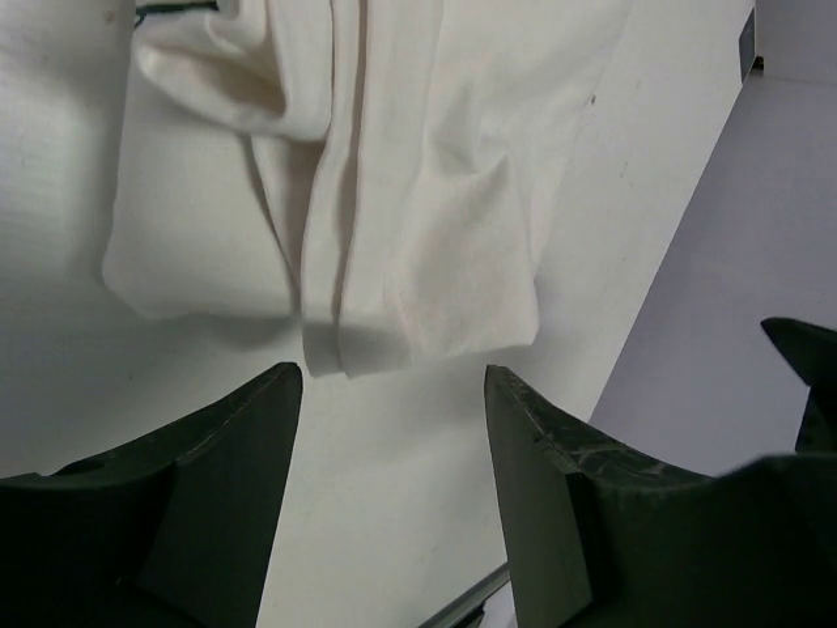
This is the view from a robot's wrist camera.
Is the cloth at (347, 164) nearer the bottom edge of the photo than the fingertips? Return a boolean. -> False
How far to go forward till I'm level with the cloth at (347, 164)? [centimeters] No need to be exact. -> 3 cm
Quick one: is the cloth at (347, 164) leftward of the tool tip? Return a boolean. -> True
